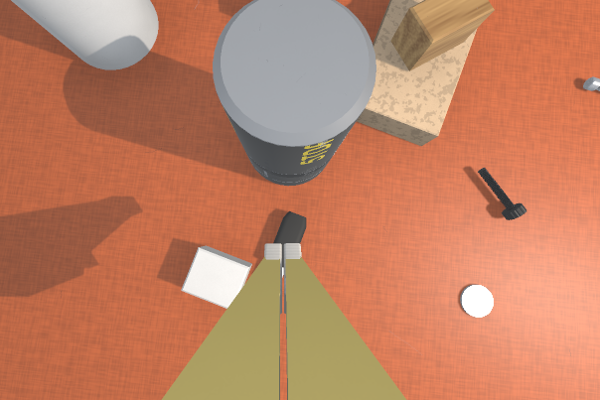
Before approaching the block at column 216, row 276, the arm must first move 4.5cm to the left and 6.3cm down.
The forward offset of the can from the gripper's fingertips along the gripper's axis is 2.3cm.
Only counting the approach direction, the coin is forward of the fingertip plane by 5.5cm.
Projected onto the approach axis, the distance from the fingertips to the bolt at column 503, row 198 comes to 9.4cm.
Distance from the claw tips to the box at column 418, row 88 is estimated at 16.2cm.
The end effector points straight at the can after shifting 0.4cm to the right and 6.7cm up.
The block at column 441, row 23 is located 16.7cm from the end effector's fingertips.
